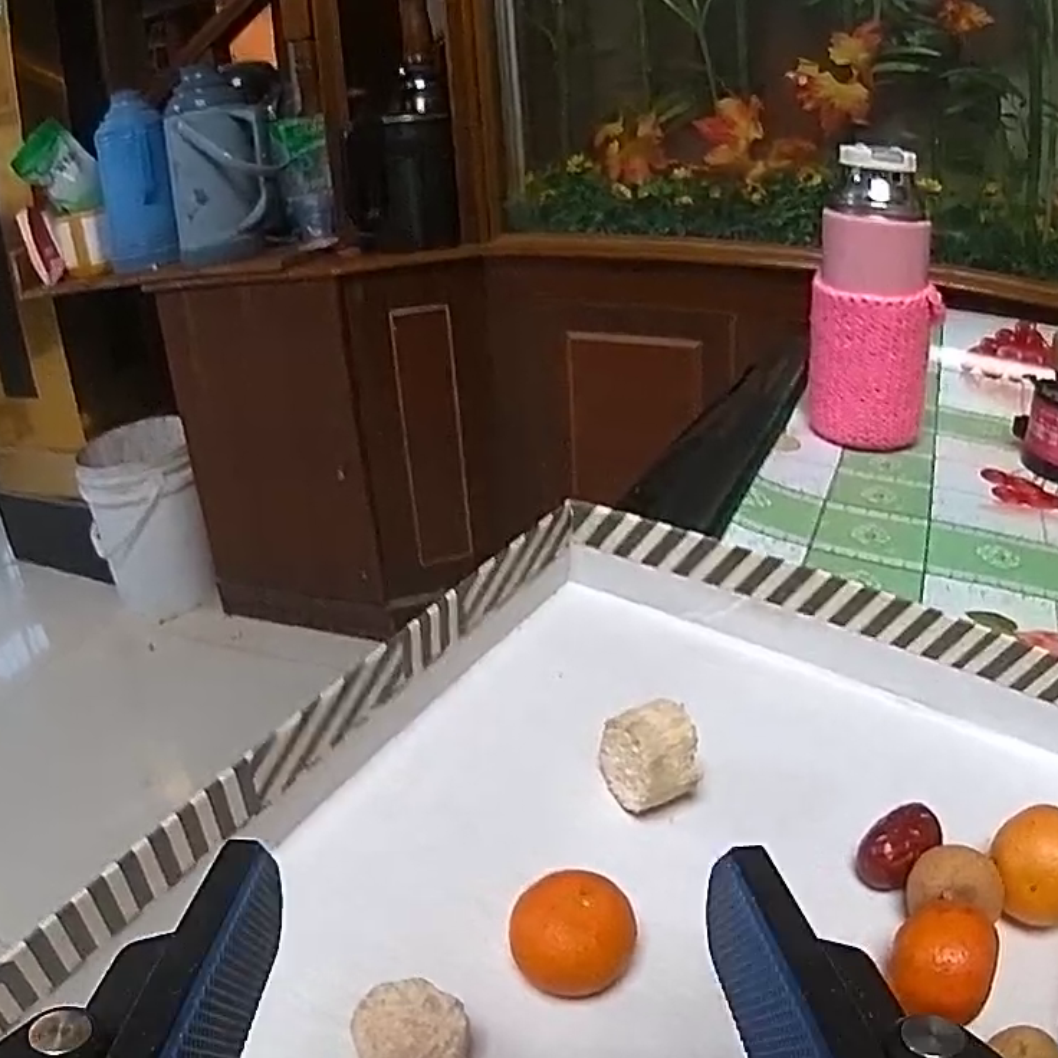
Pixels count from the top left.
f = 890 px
- Which half of the photo, left or right, would you crop off to keep the red date?
Options: right | left
- left
- To move the red date toward the frame edge it is already nearest, should the wrist yaw right or left?
Options: left | right
- left
- If an outpainting tool extended the scene outward past the pink knit-sleeved bottle @ x=873, y=292, away from the orange @ x=569, y=922, which border would grow, left or right?
Options: right | left
- right
- Shooting from very close at one fixed distance, which of the pink knit-sleeved bottle @ x=873, y=292 or the orange @ x=569, y=922 would need more photos stitched together to cover all of it?
Options: the pink knit-sleeved bottle | the orange
- the pink knit-sleeved bottle
- If this photo were flipped vertically, top to bottom, would the pink knit-sleeved bottle @ x=873, y=292 be on the left or right side of the orange @ x=569, y=922?
Options: right | left
- right
- Is it false that the orange @ x=569, y=922 is bigger than the pink knit-sleeved bottle @ x=873, y=292 in real life?
Options: yes | no
- yes
